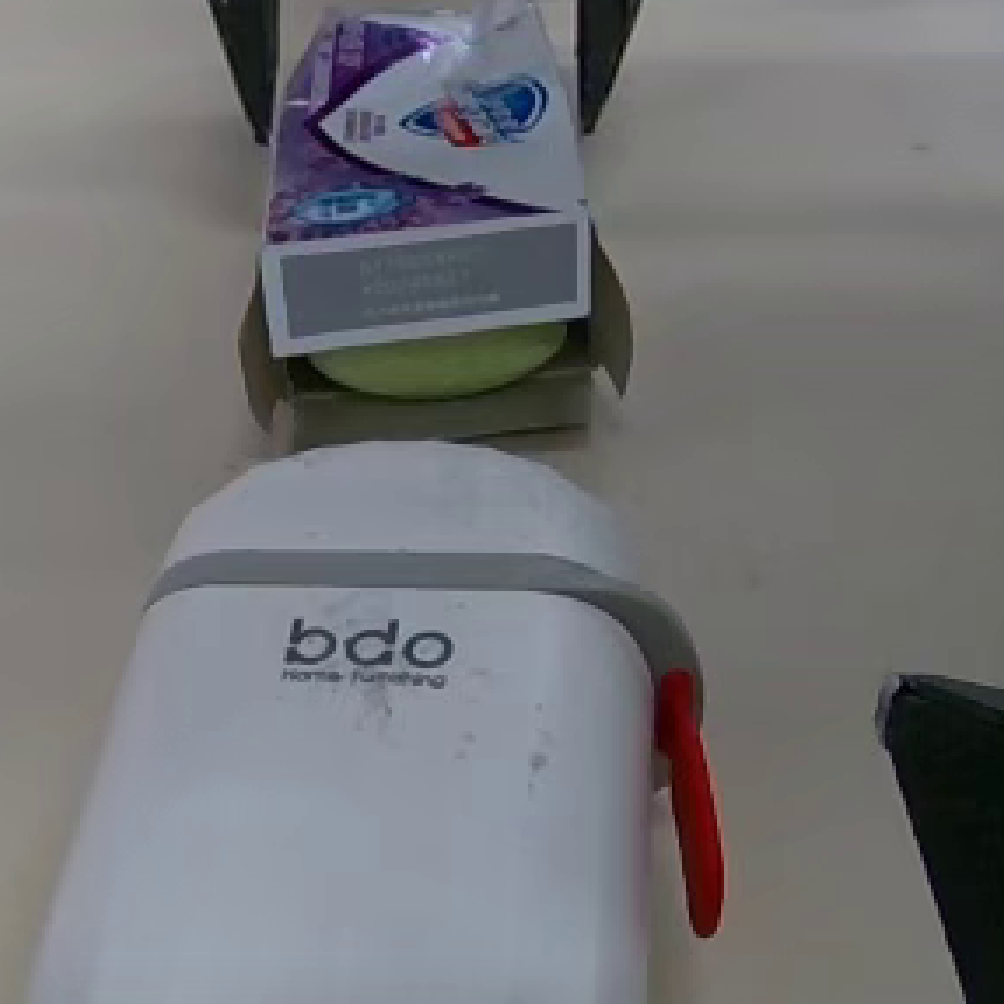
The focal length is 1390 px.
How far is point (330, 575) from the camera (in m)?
0.164
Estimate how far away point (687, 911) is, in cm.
16.6
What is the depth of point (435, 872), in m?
0.134
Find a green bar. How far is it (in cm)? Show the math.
Location: (432, 358)
Endpoints: (333, 382), (558, 354)
Size in the image = sqrt((558 - 333)^2 + (382 - 354)^2) = 227 px
Real size: about 3.9 cm
Depth = focal length * real size / size in the image = 1390 * 3.9 / 227 = 23.9 cm
